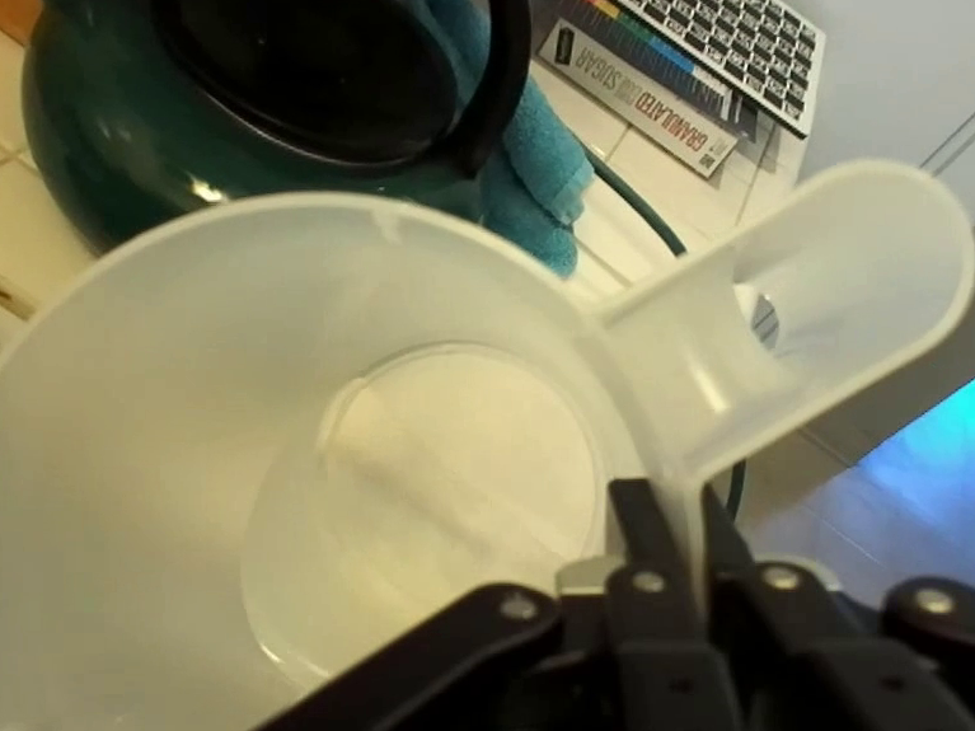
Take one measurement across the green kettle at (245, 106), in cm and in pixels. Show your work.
Actual size ≈ 20.7 cm
Endpoints: (23, 106), (515, 106)
Apparent size = 515 - 23 = 492 px
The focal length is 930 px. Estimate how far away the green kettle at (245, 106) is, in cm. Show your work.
Distance = focal length * actual size / apparent size = 930 * 20.7 / 492 = 39.1 cm
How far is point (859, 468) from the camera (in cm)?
237.9
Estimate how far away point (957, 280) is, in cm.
13.8
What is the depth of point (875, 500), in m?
2.330
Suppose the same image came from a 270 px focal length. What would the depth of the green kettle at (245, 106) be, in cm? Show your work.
Distance = focal length * actual size / apparent size = 270 * 20.7 / 492 = 11.4 cm
